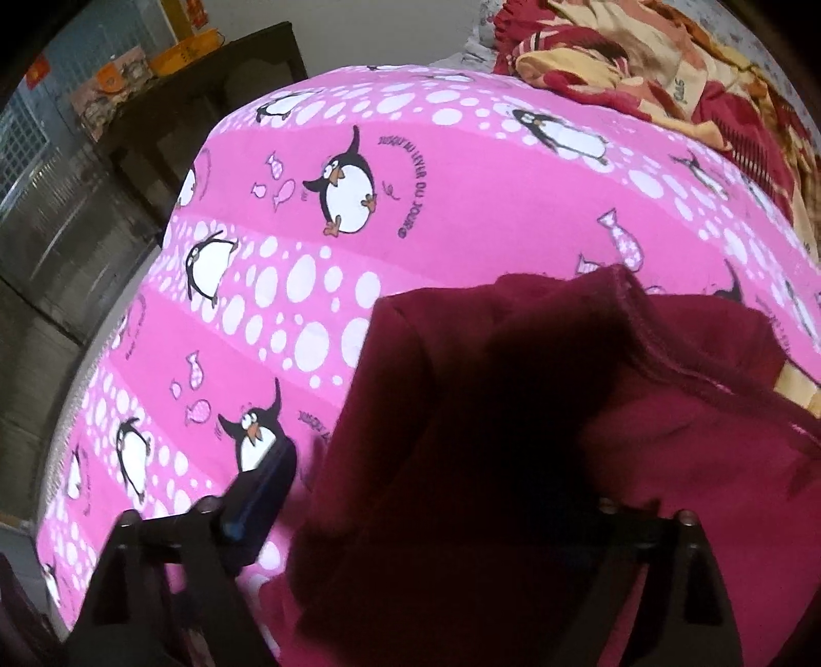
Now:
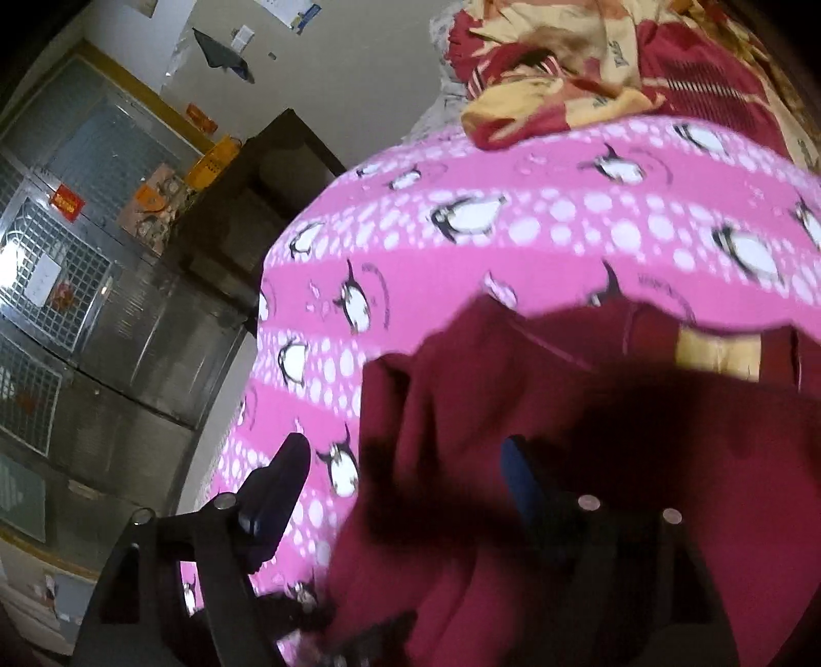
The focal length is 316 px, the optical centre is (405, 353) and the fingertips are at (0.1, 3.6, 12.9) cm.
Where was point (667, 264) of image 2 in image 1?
[768, 292]
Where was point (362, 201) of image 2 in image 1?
[384, 81]
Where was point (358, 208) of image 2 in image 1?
[379, 84]
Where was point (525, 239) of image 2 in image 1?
[650, 193]
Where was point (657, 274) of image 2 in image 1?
[764, 298]
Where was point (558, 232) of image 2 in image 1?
[680, 205]
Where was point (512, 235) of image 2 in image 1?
[635, 181]
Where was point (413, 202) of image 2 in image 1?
[479, 93]
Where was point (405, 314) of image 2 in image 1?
[452, 220]
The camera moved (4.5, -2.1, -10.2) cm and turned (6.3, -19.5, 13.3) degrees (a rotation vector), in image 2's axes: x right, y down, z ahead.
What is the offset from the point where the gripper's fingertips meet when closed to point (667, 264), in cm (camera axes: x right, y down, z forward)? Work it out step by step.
Match in image 1: (768, 292)
Lens distortion: too large to triangulate
Depth by eye ≈ 11.5 cm
Right of the camera ≈ 13.4 cm
Down from the camera ≈ -4.6 cm
Offset = (right, down, depth) - fingertips = (13.4, -4.6, 11.5) - (0.1, 3.6, 12.9) = (13.3, -8.2, -1.4) cm
If I closed now, would that point be between the fingertips? no
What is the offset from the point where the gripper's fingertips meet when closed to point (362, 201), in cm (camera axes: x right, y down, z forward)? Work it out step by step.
Match in image 1: (384, 81)
Lens distortion: too large to triangulate
Depth by eye ≈ 28.5 cm
Right of the camera ≈ -4.2 cm
Down from the camera ≈ -15.0 cm
Offset = (right, down, depth) - fingertips = (-4.2, -15.0, 28.5) - (0.1, 3.6, 12.9) = (-4.3, -18.6, 15.6) cm
If I closed now, would that point be between the fingertips? no
